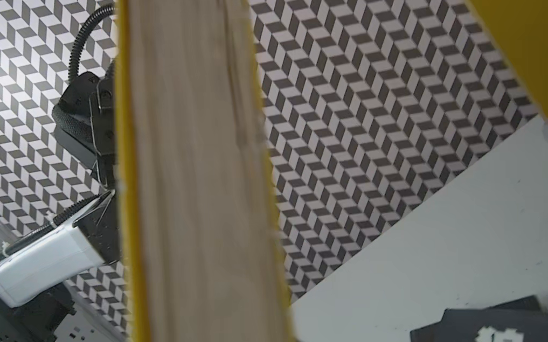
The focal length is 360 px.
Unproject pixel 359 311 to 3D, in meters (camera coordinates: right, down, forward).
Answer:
(0.120, 0.200, 0.604)

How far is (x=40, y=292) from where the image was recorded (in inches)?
15.61

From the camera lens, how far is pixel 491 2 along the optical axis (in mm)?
272

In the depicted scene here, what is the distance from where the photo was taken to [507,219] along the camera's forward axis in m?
0.55

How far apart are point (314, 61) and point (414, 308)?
0.38m

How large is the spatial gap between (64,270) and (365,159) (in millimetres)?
542

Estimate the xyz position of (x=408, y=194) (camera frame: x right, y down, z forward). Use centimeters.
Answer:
(23.7, 4.0, 75.4)

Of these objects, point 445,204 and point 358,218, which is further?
point 358,218

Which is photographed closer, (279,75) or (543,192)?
(543,192)

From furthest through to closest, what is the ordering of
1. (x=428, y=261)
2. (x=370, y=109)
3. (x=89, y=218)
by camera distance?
(x=370, y=109) → (x=428, y=261) → (x=89, y=218)

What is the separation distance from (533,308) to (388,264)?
0.682ft

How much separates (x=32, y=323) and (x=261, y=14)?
0.56 metres

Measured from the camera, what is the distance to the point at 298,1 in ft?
2.03

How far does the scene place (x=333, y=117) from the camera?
69.1 centimetres

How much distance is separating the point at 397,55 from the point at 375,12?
0.08m

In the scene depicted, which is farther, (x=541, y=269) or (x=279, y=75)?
(x=279, y=75)

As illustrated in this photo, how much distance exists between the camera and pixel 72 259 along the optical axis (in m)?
0.37

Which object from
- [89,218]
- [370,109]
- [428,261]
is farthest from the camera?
[370,109]

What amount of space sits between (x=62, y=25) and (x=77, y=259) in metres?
0.42

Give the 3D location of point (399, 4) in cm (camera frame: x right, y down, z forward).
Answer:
(19.2, -25.2, 64.4)

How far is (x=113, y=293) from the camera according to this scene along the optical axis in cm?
73.7

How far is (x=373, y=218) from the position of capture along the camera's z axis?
30.04 inches

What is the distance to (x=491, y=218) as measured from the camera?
56.9 cm
